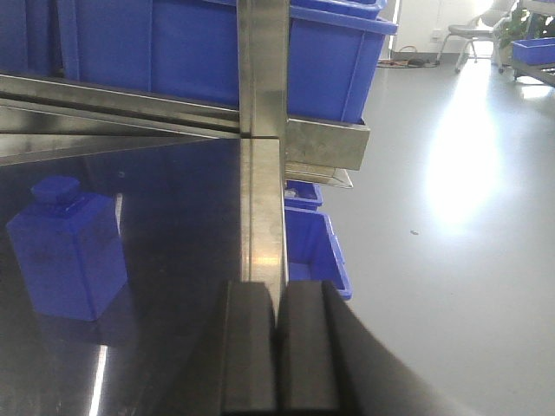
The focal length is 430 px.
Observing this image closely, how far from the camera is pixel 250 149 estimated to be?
542 millimetres

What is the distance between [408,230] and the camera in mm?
1679

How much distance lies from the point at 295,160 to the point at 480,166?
1850 mm

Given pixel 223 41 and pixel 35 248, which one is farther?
pixel 223 41

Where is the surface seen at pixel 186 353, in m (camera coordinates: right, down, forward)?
(-0.056, 0.099, 0.265)

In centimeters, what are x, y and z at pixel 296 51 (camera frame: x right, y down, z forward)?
(2.6, -19.7, 59.3)

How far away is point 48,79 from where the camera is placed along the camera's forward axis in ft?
1.95

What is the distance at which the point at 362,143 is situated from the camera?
24.78 inches

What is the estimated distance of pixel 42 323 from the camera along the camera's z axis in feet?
0.91

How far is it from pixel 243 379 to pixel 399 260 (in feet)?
4.97

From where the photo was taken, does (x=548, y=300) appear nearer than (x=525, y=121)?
Yes

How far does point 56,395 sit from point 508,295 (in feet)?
4.69

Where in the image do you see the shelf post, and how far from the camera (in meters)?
(261, 87), 0.547 meters

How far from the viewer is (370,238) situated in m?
1.63

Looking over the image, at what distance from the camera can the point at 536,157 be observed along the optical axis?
228.7 cm

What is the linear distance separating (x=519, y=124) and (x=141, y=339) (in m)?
3.00

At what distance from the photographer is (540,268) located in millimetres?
1482

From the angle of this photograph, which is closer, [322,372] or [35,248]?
[322,372]
